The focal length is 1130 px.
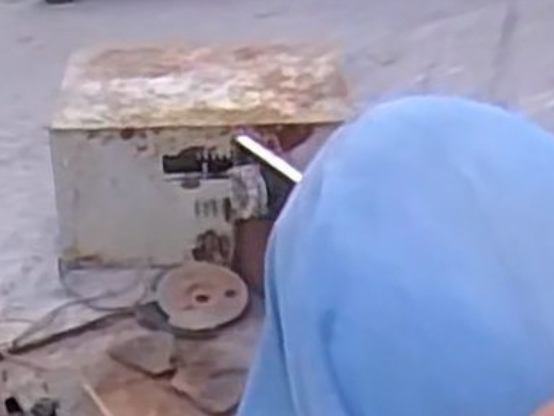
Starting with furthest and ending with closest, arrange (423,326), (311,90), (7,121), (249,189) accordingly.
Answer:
(7,121)
(311,90)
(249,189)
(423,326)

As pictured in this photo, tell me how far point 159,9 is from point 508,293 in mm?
1590

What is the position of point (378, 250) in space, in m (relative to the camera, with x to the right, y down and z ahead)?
(0.037, 0.016, 0.413)

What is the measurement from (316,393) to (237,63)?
2.756 feet

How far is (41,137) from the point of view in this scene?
144.1cm

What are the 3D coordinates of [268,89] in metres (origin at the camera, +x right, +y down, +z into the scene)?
(-0.010, -0.122, 1.172)

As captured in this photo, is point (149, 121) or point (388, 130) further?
point (149, 121)

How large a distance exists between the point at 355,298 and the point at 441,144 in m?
0.07

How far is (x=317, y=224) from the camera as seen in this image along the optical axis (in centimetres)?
44.0

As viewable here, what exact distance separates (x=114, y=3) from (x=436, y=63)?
0.59 m

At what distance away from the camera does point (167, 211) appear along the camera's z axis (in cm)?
113.5

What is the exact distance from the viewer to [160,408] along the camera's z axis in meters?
0.94

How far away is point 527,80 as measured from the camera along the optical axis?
134.8 centimetres

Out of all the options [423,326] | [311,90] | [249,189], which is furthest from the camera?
[311,90]

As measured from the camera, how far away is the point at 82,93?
3.748ft

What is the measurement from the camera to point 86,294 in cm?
112.3

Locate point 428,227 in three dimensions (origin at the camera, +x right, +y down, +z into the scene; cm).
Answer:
(5.4, 0.7, 41.0)

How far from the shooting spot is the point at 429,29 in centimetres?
169.1

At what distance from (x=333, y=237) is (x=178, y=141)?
0.68 m

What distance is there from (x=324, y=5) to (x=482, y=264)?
1.51m

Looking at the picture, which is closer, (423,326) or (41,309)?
(423,326)

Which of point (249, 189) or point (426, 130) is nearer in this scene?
point (426, 130)

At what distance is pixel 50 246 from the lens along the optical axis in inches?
47.49
